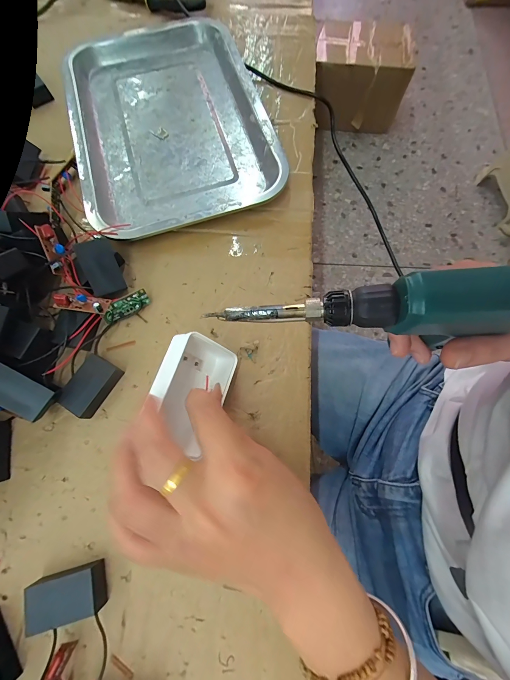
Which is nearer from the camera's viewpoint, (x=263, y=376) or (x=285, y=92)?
(x=263, y=376)

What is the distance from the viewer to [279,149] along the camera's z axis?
0.971ft

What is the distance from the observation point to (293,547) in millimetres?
138

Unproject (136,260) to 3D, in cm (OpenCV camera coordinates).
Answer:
(-12.0, -8.1, 28.5)

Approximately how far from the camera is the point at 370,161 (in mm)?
1354

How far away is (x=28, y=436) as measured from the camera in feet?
0.786

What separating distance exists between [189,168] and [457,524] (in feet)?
1.443

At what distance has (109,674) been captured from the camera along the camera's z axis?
0.194m

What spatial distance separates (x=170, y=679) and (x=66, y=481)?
6.15 inches

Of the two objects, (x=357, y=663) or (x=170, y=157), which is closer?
(x=357, y=663)

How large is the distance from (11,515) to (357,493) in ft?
1.136

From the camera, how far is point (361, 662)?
0.449 feet

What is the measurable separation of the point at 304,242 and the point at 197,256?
0.363ft

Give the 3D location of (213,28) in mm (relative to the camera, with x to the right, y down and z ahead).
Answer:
(-54, -404, 363)

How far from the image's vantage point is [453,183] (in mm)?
1330

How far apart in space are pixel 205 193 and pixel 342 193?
3.953 ft

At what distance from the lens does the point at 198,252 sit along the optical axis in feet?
0.939

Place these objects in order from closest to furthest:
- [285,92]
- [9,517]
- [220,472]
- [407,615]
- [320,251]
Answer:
1. [220,472]
2. [9,517]
3. [407,615]
4. [285,92]
5. [320,251]

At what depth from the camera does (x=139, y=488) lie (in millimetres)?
134

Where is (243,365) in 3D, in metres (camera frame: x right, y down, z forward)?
(-0.011, 0.023, 0.252)

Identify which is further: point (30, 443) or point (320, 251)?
point (320, 251)

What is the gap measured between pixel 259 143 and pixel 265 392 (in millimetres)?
270

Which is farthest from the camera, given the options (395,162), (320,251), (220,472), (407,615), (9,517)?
(395,162)
